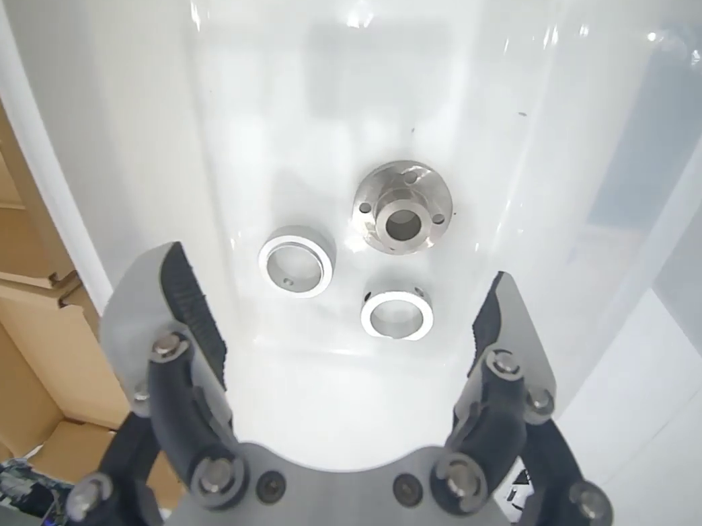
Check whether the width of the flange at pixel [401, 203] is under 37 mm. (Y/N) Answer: N.
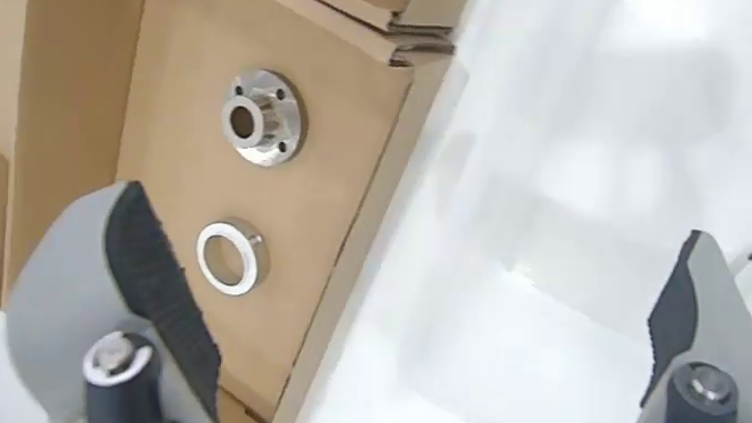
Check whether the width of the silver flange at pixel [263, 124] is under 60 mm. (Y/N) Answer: Y.
